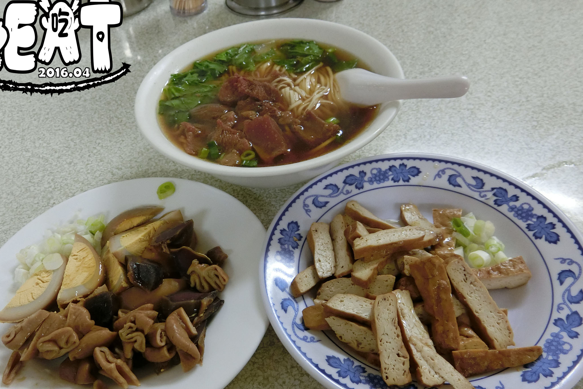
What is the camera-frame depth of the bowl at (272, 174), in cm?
39.7
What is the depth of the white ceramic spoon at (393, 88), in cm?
36.5
